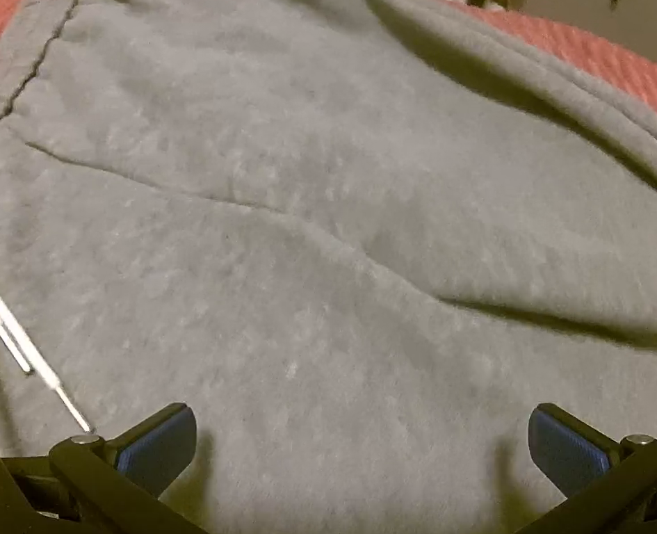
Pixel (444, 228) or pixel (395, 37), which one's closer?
Pixel (444, 228)

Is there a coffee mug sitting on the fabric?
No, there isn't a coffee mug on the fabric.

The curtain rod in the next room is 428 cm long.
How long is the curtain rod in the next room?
The curtain rod in the next room is 428 cm long.

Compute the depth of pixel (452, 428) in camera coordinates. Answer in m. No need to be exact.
0.18 m

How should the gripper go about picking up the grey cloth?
It should pinch a raised fold of the cloth gently and lift slowly so the fabric doesn't slip or snag.

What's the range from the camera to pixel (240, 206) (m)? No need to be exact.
0.21 m

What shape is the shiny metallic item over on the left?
It is long, thin and straight, like a slim rod.

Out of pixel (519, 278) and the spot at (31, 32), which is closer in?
Pixel (519, 278)

